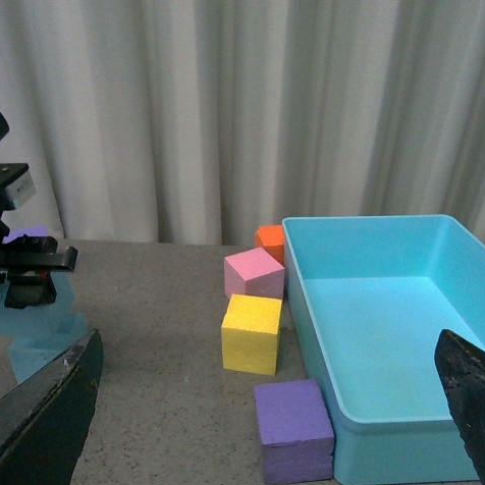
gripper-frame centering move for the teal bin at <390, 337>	right by 0.189 meters, down by 0.269 meters
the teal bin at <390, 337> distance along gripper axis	0.297 meters
